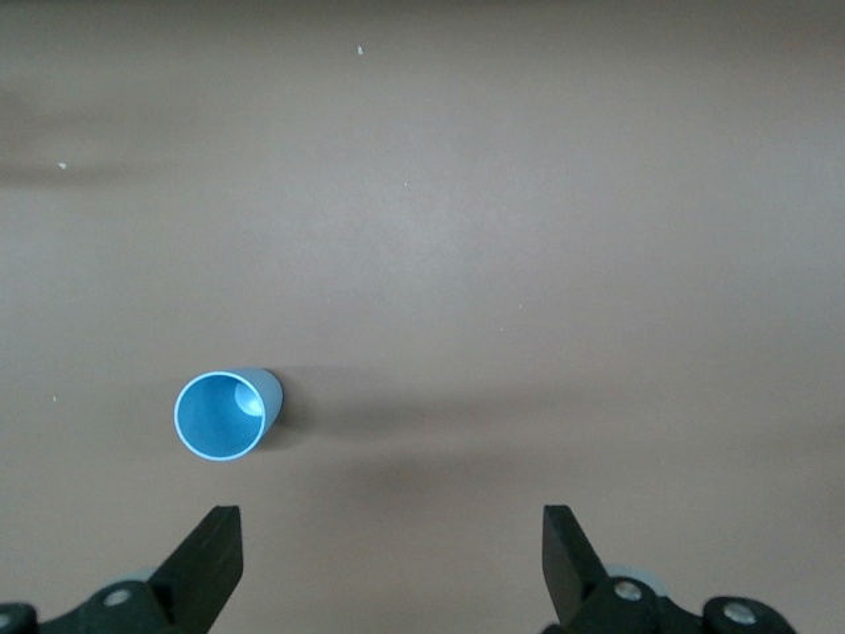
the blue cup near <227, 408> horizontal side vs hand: left
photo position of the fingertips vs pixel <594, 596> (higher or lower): higher
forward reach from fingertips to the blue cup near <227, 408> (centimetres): 34.9
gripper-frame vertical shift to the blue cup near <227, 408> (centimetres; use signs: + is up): -5.6
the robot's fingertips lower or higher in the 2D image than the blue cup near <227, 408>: lower
